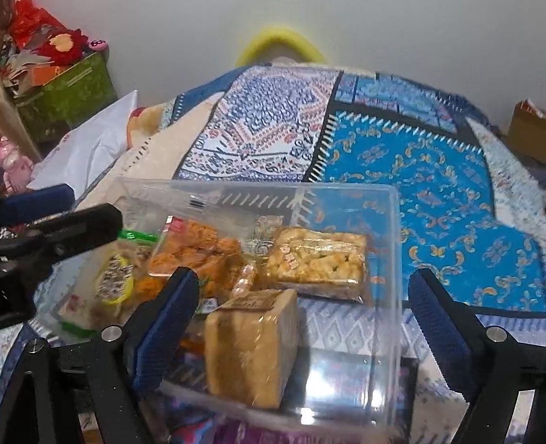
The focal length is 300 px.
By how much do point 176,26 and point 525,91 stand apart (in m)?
1.64

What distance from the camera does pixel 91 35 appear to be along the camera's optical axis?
3.958 feet

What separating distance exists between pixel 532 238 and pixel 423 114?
0.803ft

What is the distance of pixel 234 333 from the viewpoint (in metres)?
0.14

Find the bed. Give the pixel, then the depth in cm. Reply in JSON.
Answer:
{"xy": [432, 175], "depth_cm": 31.9}

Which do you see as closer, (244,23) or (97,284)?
(97,284)

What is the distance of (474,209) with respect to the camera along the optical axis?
27.6 cm

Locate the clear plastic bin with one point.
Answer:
[359, 213]

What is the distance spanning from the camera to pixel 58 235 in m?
0.10

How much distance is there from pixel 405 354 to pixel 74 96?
1.64 meters

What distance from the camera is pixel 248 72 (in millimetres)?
480

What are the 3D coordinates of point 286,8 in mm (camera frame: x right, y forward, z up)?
(36, 973, 842)

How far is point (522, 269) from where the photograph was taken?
8.34 inches

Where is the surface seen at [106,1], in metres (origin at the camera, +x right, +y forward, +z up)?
(-0.902, 1.042, 1.087)

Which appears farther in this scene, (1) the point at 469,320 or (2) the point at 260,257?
(2) the point at 260,257

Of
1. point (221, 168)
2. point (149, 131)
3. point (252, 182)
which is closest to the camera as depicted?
point (252, 182)

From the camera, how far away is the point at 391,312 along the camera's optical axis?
14.5 centimetres

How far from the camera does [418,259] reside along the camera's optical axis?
0.23 meters

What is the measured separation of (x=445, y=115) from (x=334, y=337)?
0.39 m
